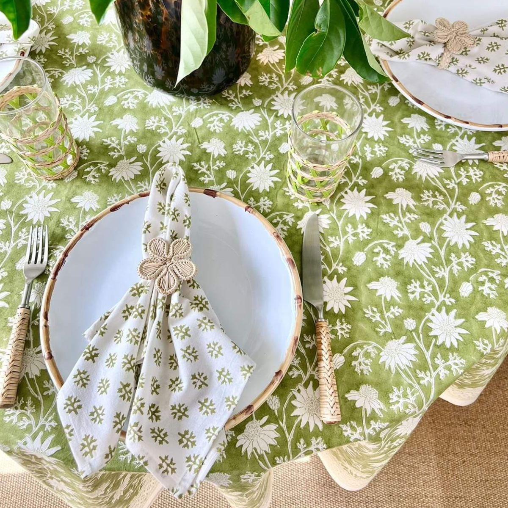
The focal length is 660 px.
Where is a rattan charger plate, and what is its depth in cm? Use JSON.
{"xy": [223, 274], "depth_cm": 70.8}
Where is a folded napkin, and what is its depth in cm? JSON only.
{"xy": [155, 362], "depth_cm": 63.1}
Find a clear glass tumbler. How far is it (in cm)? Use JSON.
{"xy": [321, 139], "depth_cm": 76.9}
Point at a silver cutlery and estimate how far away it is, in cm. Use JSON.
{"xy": [320, 323], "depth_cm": 69.0}
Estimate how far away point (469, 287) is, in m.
0.724
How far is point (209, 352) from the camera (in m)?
0.632
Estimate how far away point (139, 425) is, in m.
0.607
